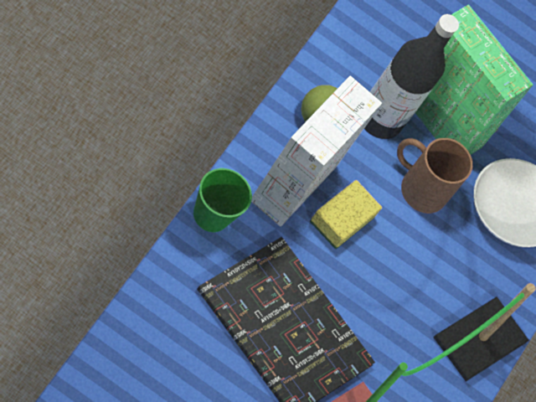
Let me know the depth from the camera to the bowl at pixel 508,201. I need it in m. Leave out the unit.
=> 3.70
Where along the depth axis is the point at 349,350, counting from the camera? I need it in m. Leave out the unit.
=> 3.49
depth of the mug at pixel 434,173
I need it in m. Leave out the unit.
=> 3.56
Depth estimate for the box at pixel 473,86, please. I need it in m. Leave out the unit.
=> 3.57
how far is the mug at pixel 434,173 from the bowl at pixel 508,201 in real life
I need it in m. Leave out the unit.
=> 0.20
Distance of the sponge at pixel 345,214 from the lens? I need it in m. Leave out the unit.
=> 3.56
